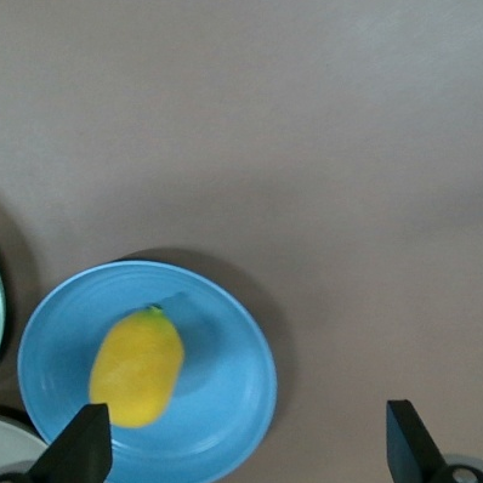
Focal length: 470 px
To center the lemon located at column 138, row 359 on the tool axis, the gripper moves 8 cm left and 4 cm down.
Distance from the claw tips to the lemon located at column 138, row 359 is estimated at 17 cm.
